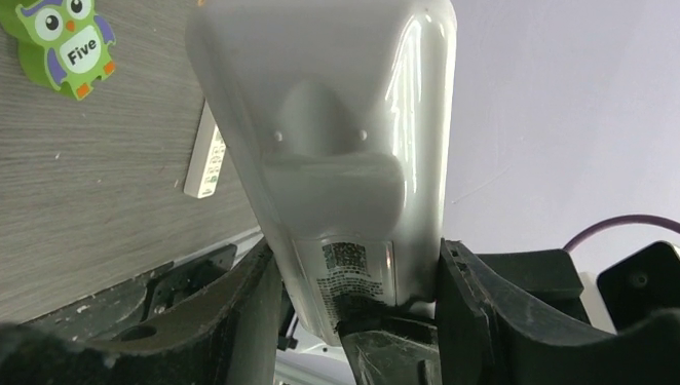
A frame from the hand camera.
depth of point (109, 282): 42 centimeters.
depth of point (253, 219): 74 centimeters.
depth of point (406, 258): 11 centimeters.
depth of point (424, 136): 9 centimeters.
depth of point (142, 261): 46 centimeters.
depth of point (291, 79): 8 centimeters.
